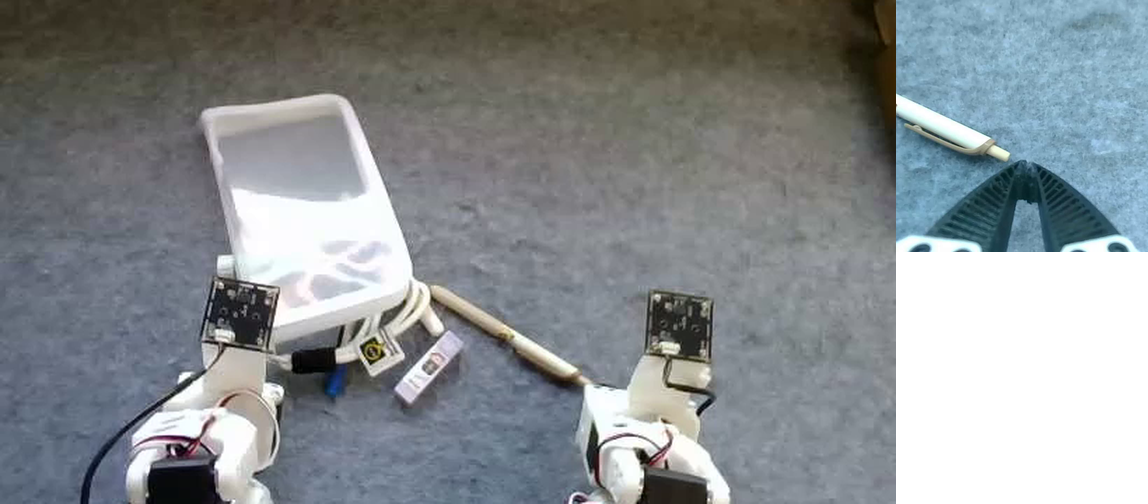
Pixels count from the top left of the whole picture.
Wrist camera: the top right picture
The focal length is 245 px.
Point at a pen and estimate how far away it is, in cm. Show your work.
Location: (940, 127)
Edges: (927, 137), (938, 114)
Size in the image = sqrt((938 - 927)^2 + (137 - 114)^2) = 25 px
Actual size ≈ 1.4 cm
Distance = focal length * actual size / size in the image = 245 * 1.4 / 25 = 13.7 cm
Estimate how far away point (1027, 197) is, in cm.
11.7
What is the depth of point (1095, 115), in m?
0.138
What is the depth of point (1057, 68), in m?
0.142
